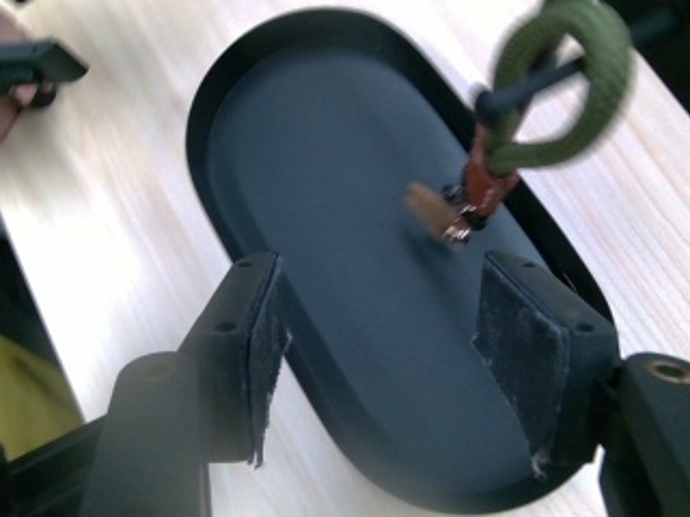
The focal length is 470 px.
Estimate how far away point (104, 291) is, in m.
0.294
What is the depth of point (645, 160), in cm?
26.6
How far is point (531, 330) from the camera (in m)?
0.080
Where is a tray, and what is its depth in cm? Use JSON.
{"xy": [328, 119], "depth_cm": 29.3}
